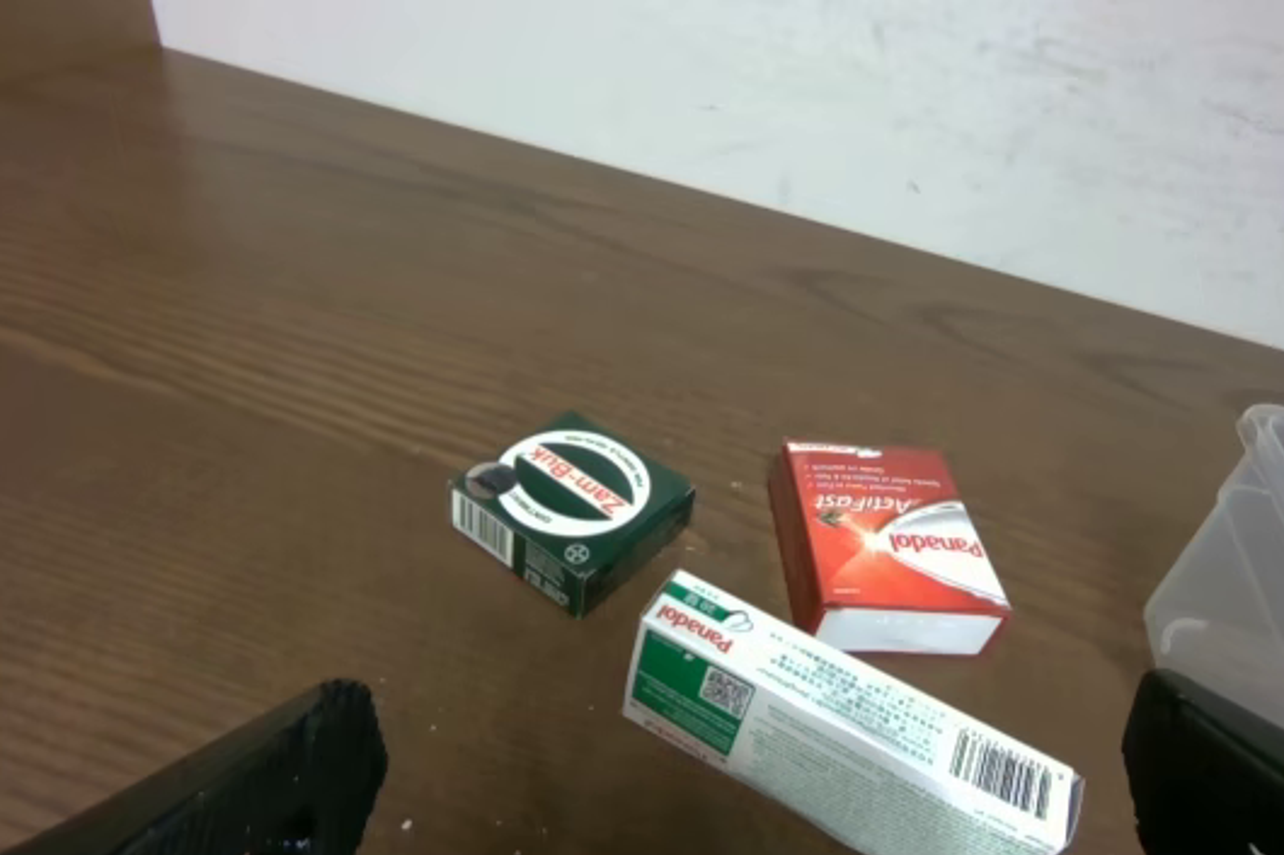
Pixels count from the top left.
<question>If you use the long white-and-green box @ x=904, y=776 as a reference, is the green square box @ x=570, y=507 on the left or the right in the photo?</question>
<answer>Left</answer>
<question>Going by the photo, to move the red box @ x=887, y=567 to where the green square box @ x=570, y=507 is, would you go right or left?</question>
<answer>Left</answer>
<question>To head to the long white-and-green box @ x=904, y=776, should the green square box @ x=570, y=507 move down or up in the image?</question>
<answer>Down</answer>
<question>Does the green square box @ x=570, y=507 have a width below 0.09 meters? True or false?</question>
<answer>True</answer>
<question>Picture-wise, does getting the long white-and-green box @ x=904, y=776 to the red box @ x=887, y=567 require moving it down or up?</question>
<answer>Up</answer>
